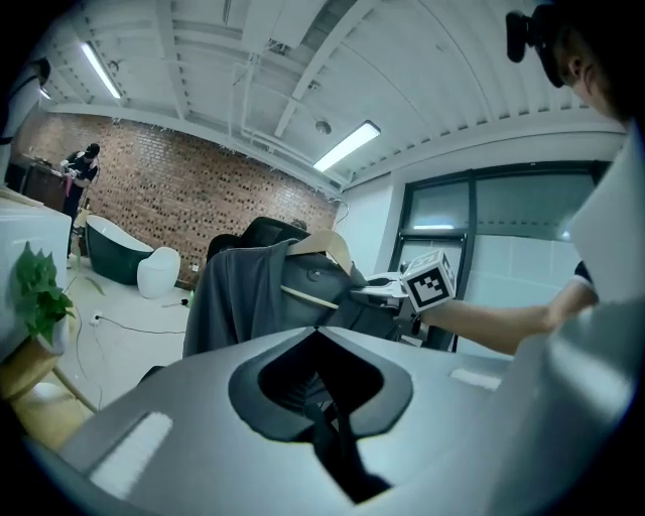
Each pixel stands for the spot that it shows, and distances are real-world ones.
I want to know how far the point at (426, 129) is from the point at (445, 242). 1.361 m
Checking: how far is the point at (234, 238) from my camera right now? 0.494 m
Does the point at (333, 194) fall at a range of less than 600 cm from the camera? Yes
